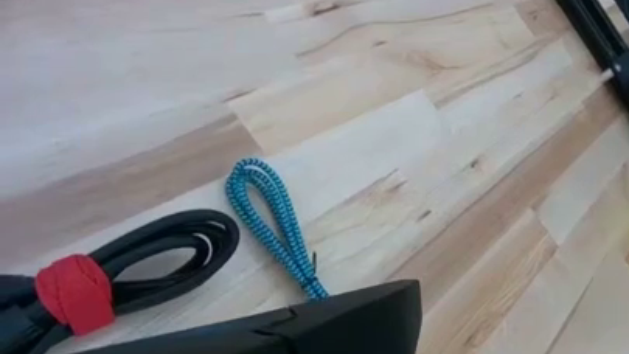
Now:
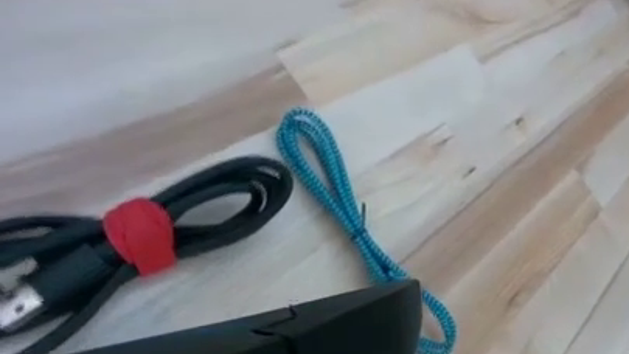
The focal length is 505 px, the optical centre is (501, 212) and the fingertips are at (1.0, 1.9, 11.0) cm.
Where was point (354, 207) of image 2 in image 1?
[305, 255]
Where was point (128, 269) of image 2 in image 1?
[60, 329]
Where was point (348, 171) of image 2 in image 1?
[299, 219]
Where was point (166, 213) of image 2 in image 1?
[104, 269]
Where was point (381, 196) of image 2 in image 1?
[333, 243]
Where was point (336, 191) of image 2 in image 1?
[286, 240]
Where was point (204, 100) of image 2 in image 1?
[149, 152]
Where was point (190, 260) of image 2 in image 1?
[128, 316]
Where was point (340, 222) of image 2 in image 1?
[290, 271]
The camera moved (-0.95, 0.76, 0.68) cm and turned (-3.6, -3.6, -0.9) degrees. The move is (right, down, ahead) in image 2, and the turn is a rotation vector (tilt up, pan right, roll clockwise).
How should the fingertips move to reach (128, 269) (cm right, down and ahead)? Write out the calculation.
Match in image 1: (60, 329)
Lens distortion: small, but there's too little parallax to triangulate reliably
Depth by eye ≈ 19.3 cm
Right of the camera ≈ -14.5 cm
Down from the camera ≈ 2.2 cm
Offset = (right, down, depth) - fingertips = (-14.5, 2.2, 19.3) - (1.0, 1.9, 11.0) = (-15.5, 0.3, 8.3) cm
If I closed now, would that point be between the fingertips? no
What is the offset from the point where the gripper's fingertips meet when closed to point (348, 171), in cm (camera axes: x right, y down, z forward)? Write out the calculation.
Match in image 1: (299, 219)
Lens distortion: small
With the camera's turn undone = (299, 219) rotated by (3.6, 3.6, 0.9) degrees = (335, 185)
Parallax in y = 185 - 171 = 14 px
Pixels from centre = 185 - 212 = -27 px
Depth = (focal length × move down - pixels from centre × move ahead) / parallax = (505 × 0.76 - (-27) × 0.68) / 14 = (383.8 - (-18.36)) / 14 = 402.16 / 14 = 28.7 cm
Right of the camera = (x - centre x) × depth / focal length = (348 - 501) × 28.7 / 505 = -8.7 cm
Down from the camera = (y - centre y) × depth / focal length = (171 - 212) × 28.7 / 505 = -2.3 cm
Offset = (right, down, depth) - fingertips = (-8.7, -2.3, 28.7) - (1.0, 1.9, 11.0) = (-9.7, -4.2, 17.7) cm
If I closed now, would that point be between the fingertips? no
